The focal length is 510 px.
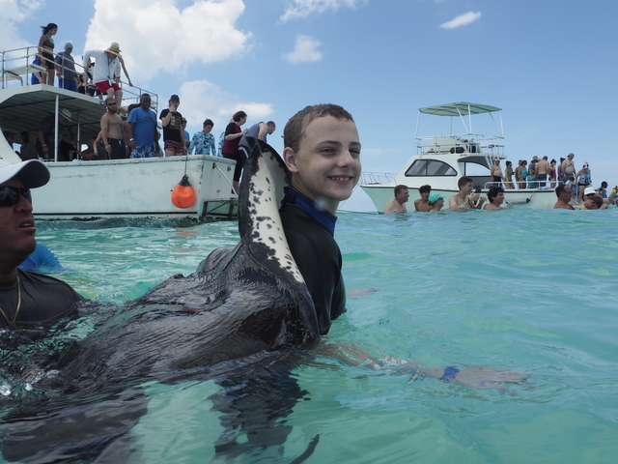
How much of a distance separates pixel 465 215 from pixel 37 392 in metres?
13.3

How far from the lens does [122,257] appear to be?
21.8ft

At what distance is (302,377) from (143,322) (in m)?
0.72

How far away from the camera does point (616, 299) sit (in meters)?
4.42

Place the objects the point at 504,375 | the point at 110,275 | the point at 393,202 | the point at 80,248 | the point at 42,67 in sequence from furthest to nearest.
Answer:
the point at 393,202
the point at 42,67
the point at 80,248
the point at 110,275
the point at 504,375

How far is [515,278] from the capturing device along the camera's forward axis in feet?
17.6

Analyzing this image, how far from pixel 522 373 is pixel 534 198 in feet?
63.2

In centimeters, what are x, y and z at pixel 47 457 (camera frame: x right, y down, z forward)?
(-79, 68, 153)

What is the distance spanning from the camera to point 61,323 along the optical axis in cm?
279

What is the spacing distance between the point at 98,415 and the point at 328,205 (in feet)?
4.79

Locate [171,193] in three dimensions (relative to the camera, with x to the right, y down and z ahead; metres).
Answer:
(-3.06, -0.85, 11.24)

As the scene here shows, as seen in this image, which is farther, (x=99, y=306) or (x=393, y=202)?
(x=393, y=202)

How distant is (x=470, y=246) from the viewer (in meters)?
7.79

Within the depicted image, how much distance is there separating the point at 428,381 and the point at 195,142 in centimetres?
1142

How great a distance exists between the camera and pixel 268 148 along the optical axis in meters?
2.57

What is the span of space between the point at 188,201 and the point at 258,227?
898 centimetres

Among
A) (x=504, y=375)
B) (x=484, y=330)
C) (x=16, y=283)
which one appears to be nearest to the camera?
(x=504, y=375)

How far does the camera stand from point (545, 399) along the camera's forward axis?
216cm

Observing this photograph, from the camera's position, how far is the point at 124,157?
11922 mm

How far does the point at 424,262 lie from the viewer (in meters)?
6.39

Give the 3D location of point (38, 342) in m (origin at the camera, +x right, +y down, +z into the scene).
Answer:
(-1.29, 0.53, 2.41)

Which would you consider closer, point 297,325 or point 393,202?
point 297,325

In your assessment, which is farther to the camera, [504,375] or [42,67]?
[42,67]
